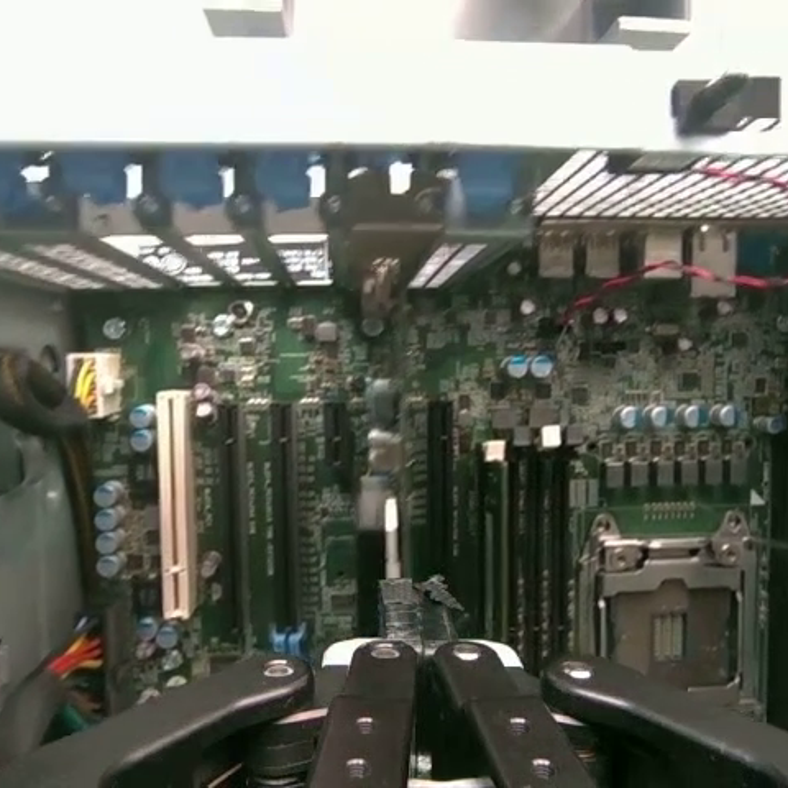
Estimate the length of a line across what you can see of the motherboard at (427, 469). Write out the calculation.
Physical span: about 27.3 cm
Opposite edges: (96, 465), (770, 474)
Span in pixels = sqrt((770 - 96)^2 + (474 - 465)^2) = 674 px
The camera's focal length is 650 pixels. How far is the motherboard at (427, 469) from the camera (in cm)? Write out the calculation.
Distance from the camera = focal length * physical span / span in pixels = 650 * 27.3 / 674 = 26.3 cm
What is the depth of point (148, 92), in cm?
10.1
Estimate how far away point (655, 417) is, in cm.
25.3
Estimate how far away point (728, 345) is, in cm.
26.3
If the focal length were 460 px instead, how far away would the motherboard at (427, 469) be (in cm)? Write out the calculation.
Distance from the camera = focal length * physical span / span in pixels = 460 * 27.3 / 674 = 18.6 cm
